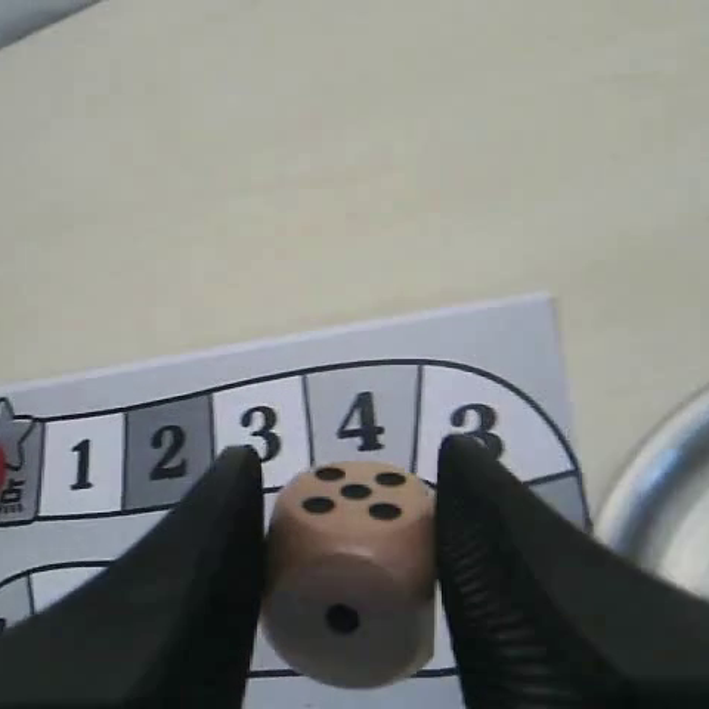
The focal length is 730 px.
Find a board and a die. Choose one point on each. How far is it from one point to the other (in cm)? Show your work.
Board: at (107, 446), depth ≈ 33.3 cm
Die: at (316, 579), depth ≈ 7.5 cm
Difference in the image plane ≈ 10.2 cm
Depth difference = 33.3 − 7.5 = 25.8 cm
Distance = √(difference in the image plane² + depth difference²) = √(10.2² + 25.8²) = 27.7 cm
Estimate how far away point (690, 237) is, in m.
0.261
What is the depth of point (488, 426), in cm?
26.9
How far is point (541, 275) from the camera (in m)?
0.278
